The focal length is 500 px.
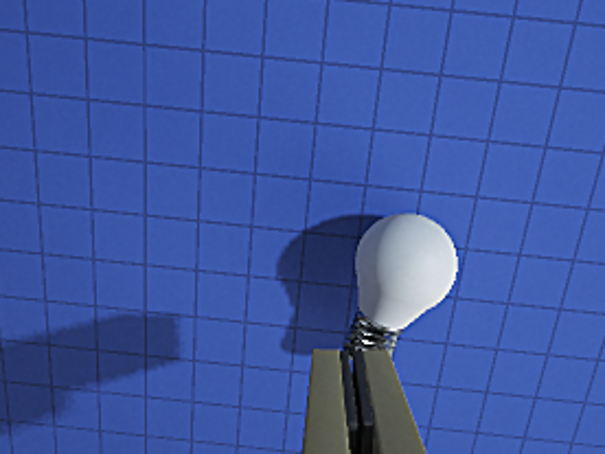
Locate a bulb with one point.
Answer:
(397,279)

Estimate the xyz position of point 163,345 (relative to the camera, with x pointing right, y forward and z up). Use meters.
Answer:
(-0.054, 0.193, -0.046)

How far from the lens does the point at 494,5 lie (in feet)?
0.49

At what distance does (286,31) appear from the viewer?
15.7 centimetres

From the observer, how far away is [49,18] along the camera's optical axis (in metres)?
0.16

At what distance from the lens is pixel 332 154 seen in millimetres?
167

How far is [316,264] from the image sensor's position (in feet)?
0.59

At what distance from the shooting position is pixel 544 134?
161 mm

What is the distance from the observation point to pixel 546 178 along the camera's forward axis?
16.6 centimetres

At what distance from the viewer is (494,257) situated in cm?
17.5
